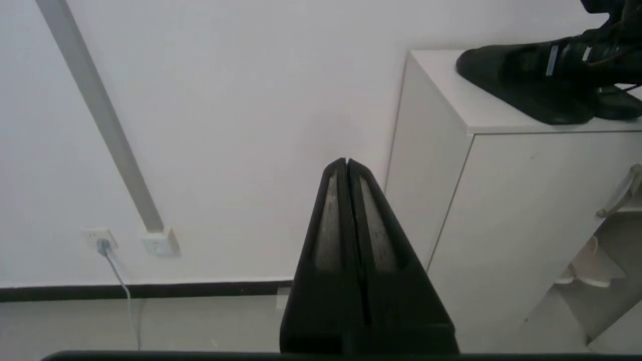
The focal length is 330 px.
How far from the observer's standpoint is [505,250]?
16.48 inches

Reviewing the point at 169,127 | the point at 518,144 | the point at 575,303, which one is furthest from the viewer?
the point at 575,303

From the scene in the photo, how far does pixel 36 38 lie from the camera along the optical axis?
0.442 metres

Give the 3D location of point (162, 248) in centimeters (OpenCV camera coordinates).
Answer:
(-32.6, 13.3, 68.0)

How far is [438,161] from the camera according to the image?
376mm

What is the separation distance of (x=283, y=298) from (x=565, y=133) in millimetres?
688

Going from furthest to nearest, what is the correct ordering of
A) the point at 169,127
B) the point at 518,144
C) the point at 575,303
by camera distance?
the point at 575,303
the point at 169,127
the point at 518,144

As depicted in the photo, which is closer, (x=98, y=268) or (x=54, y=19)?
(x=54, y=19)

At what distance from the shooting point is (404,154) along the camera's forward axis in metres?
0.503

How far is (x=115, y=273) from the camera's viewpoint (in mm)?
739

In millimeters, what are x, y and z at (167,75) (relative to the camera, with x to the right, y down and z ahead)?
(-224, -162, 483)

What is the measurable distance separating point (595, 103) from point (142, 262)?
0.823 m

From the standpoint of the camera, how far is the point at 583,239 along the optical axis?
41.9 centimetres

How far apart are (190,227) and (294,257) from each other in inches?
9.32

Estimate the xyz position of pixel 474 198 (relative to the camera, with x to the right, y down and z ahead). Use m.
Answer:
(0.170, 0.014, 0.351)

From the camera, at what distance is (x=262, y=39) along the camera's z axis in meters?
0.462

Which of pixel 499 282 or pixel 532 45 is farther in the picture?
pixel 499 282

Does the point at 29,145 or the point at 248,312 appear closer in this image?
the point at 29,145

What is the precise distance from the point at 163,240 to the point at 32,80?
1.117 feet

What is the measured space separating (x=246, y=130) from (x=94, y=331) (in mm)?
621

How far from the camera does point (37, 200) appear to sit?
606 mm

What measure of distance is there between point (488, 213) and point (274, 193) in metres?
0.381

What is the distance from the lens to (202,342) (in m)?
0.745
